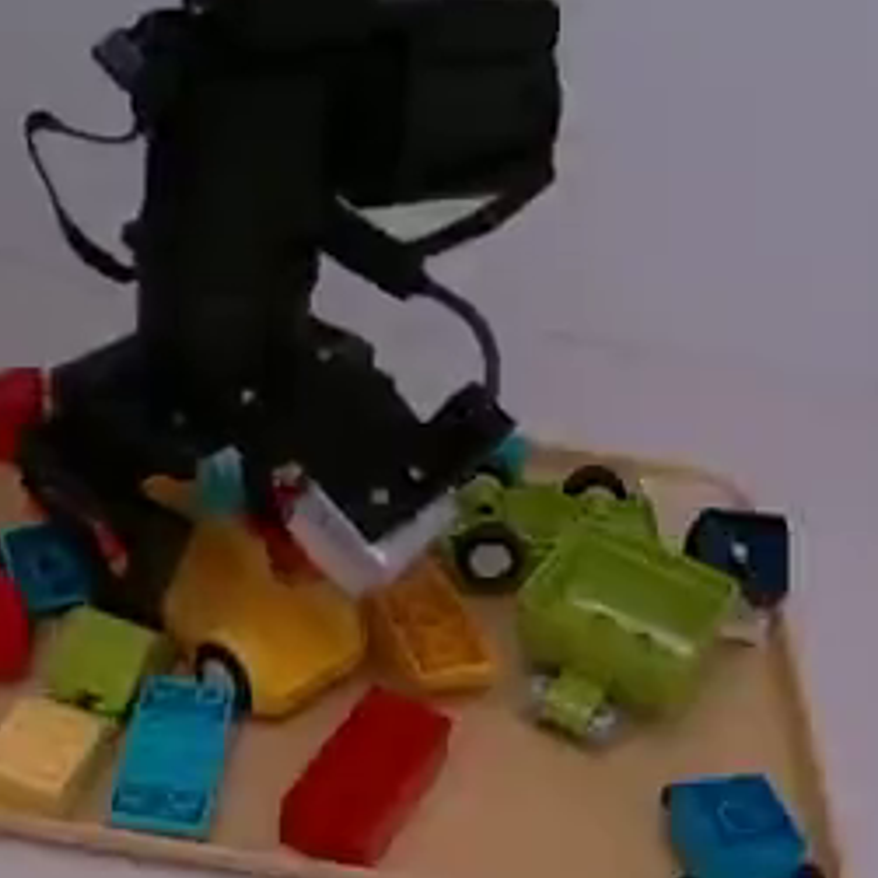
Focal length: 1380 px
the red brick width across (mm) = 35
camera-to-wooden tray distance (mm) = 457
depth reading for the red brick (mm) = 446
